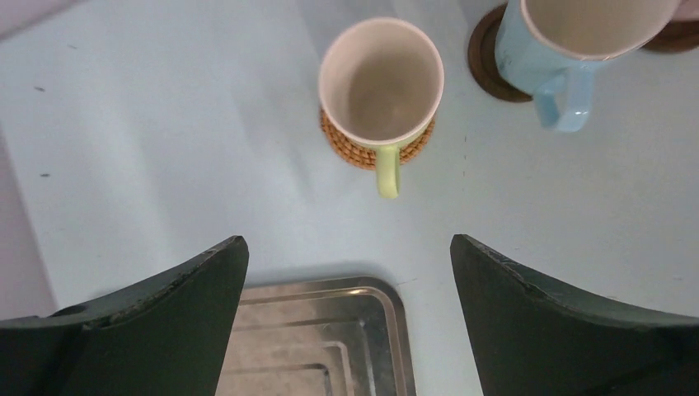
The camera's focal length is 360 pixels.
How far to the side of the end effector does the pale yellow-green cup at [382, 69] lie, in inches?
1.0 in right
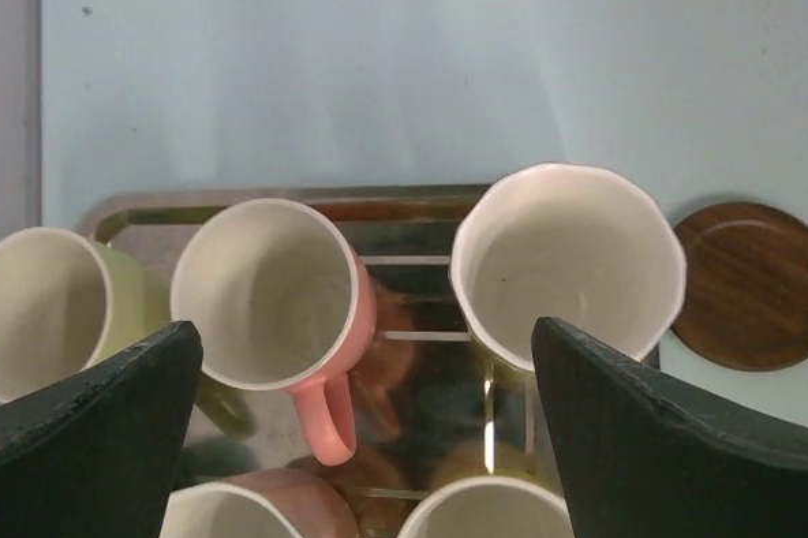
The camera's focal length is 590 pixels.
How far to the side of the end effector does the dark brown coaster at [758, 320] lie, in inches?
8.0 in right
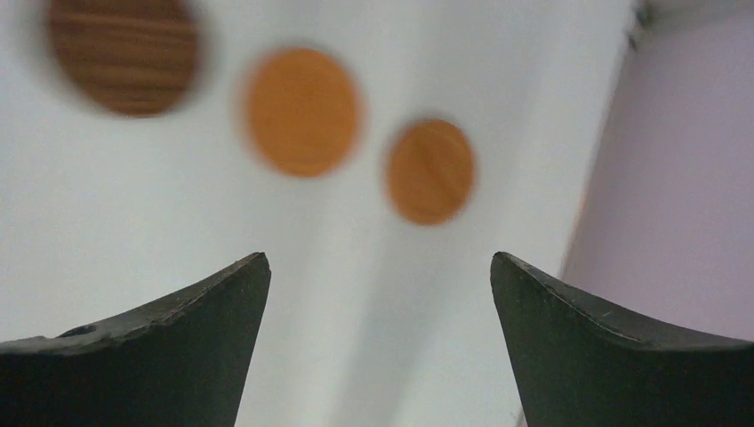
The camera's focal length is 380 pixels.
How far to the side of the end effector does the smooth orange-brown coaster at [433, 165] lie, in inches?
1.8 in right
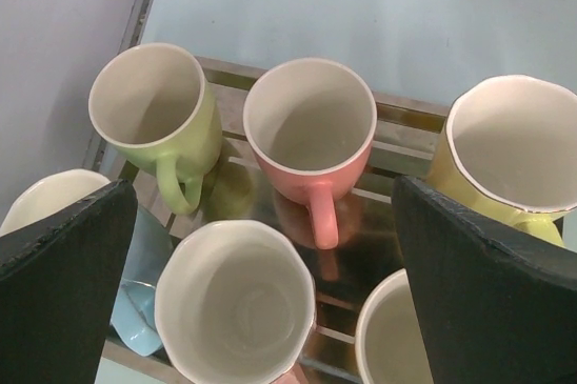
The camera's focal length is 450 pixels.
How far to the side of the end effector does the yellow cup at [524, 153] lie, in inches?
6.7 in right
